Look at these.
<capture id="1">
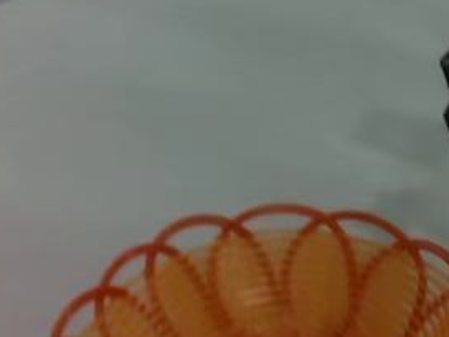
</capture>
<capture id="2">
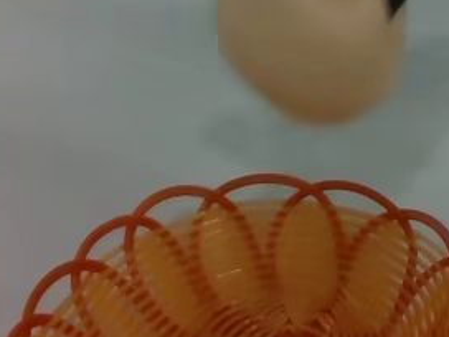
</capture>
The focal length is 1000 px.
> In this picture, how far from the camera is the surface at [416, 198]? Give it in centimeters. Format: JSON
{"answer_cm": 47.8}
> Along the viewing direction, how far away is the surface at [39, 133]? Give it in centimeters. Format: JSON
{"answer_cm": 50.5}
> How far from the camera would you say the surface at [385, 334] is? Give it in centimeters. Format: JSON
{"answer_cm": 38.4}
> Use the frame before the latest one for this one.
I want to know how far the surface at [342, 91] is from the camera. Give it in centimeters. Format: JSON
{"answer_cm": 62.4}
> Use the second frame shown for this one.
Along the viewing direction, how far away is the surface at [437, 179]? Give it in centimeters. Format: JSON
{"answer_cm": 49.5}
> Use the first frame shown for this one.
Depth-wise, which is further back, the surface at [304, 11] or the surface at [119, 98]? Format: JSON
{"answer": "surface at [304, 11]"}
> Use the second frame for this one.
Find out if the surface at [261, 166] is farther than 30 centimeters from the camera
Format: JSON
{"answer": true}
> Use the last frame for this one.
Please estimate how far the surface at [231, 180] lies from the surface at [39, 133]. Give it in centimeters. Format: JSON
{"answer_cm": 11.5}
